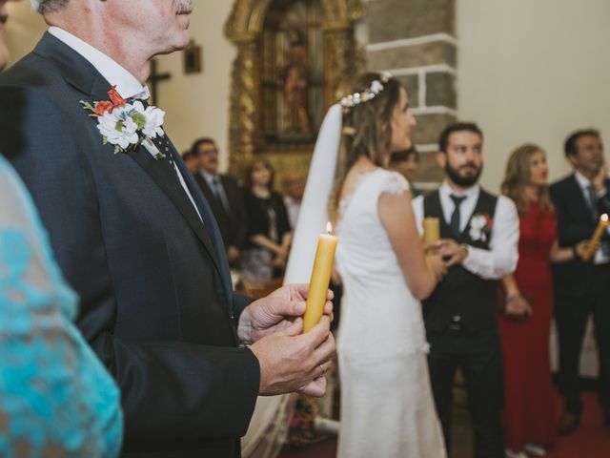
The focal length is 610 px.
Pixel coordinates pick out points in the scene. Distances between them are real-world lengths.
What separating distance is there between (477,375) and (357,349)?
780mm

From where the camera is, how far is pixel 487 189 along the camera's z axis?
5.28m

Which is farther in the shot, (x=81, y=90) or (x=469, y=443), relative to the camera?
(x=469, y=443)

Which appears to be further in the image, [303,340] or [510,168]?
[510,168]

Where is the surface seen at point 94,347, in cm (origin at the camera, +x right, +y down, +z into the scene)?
(-32, 18, 92)

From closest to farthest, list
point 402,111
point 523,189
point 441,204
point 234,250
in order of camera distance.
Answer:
point 402,111 < point 441,204 < point 523,189 < point 234,250

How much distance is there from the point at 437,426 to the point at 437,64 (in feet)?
9.94

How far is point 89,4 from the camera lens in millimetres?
1198

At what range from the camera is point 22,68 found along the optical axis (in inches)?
42.1

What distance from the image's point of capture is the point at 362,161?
2693 mm

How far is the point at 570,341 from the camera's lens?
14.3ft

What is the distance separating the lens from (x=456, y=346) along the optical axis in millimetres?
3127

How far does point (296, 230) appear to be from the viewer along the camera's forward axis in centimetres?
291

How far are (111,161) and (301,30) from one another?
6.56m

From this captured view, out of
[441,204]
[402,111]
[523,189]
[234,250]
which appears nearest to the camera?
[402,111]

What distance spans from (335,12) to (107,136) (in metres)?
5.81

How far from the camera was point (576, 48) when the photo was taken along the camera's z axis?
193 inches

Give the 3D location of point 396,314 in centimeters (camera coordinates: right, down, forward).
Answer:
(41, 38, 271)

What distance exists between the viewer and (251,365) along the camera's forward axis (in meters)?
1.01

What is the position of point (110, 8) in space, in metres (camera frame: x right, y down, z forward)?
(-0.39, -0.44, 1.21)

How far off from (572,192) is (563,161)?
0.73 meters

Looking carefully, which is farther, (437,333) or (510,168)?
(510,168)

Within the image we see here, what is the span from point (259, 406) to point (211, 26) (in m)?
5.61
